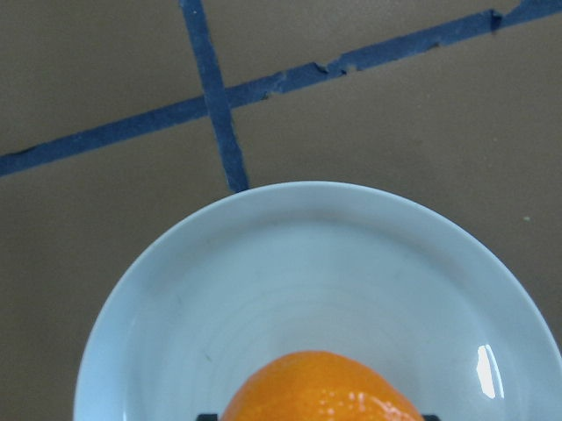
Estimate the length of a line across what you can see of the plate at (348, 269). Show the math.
Physical size ~ 16.4 cm
Edges: (107, 301), (531, 301)
Size in pixels = 531 - 107 = 424 px
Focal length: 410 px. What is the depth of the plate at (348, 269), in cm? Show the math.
Distance from the camera = focal length * physical size / size in pixels = 410 * 16.4 / 424 = 15.9 cm
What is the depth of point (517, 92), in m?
0.170
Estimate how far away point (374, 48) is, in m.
0.177
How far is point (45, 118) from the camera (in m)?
0.191
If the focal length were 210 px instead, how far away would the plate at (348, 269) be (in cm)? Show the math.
Distance from the camera = focal length * physical size / size in pixels = 210 * 16.4 / 424 = 8.1 cm
